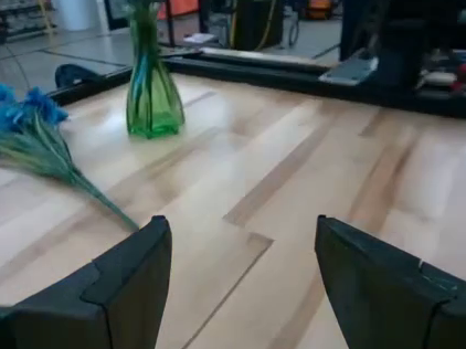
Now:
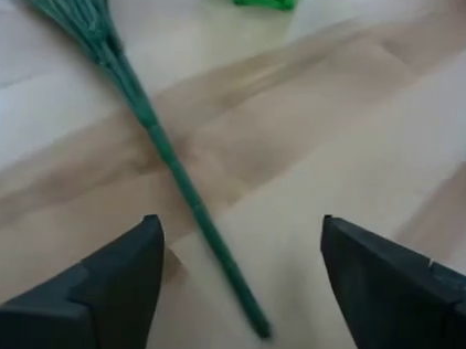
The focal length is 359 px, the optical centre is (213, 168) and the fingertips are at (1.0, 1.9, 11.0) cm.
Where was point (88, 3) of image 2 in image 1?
[62, 160]
